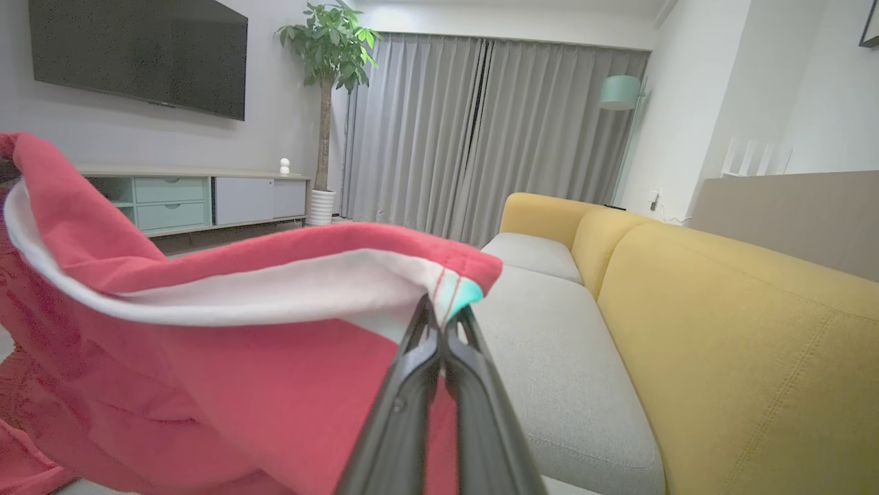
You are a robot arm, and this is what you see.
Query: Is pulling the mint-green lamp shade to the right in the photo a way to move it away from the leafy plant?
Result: yes
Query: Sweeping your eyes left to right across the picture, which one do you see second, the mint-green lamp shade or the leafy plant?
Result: the mint-green lamp shade
